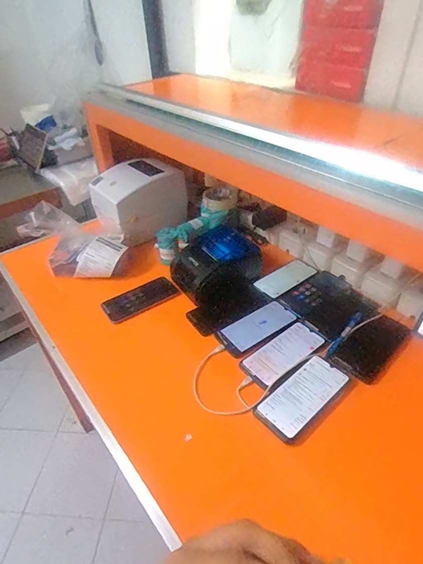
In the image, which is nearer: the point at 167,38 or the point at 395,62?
the point at 395,62

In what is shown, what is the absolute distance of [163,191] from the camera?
3.066ft

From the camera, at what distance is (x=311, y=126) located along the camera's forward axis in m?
0.828

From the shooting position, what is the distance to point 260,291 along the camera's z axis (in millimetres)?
773

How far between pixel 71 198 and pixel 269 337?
1270 millimetres

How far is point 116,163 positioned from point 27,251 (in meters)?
0.355

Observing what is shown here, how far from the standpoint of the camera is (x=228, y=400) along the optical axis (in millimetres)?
593

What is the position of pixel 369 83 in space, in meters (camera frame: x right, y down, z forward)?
(0.314, -0.395, 0.701)

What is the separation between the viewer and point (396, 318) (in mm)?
730

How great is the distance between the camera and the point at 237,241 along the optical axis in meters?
0.821

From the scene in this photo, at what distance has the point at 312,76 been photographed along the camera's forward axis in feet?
2.507

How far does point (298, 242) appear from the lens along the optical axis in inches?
35.08

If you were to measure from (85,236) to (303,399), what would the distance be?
64.1 cm

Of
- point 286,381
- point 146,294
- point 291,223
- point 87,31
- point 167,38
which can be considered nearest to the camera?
point 286,381

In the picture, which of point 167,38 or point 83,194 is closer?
point 167,38

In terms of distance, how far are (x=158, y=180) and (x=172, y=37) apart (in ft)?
1.650

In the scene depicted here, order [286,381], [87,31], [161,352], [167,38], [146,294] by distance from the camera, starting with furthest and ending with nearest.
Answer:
[87,31] → [167,38] → [146,294] → [161,352] → [286,381]

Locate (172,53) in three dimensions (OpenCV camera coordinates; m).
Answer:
(-0.123, -0.713, 1.097)

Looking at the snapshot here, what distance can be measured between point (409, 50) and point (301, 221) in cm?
39.0

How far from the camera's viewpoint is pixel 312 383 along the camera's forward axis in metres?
0.590

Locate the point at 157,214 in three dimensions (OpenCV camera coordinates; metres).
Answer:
(-0.150, -0.189, 0.978)

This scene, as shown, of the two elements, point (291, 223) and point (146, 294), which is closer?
point (146, 294)

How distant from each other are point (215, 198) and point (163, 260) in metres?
0.244
